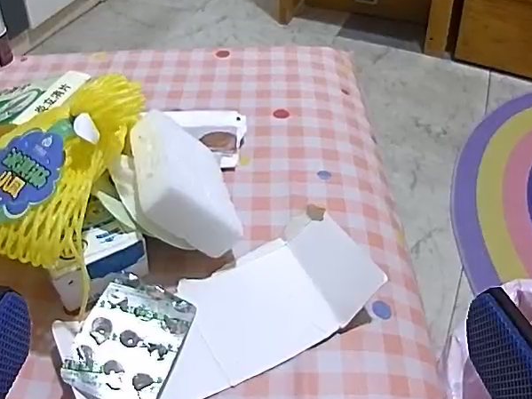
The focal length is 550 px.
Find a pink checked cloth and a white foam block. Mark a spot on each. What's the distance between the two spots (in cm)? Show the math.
Pink checked cloth: pixel (330, 108), depth ≈ 51.7 cm
White foam block: pixel (184, 184), depth ≈ 33.3 cm
Gap across the image ≈ 13.1 cm
Depth gap = 51.7 - 33.3 = 18.4 cm
Total distance = √(gap across the image² + depth gap²) = √(13.1² + 18.4²) = 22.6 cm
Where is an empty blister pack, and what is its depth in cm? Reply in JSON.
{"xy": [126, 344], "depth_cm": 29.4}
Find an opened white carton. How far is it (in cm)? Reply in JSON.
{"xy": [286, 304], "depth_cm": 34.0}
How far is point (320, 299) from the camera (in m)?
0.341
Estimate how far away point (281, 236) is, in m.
0.383
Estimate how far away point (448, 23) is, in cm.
135.8
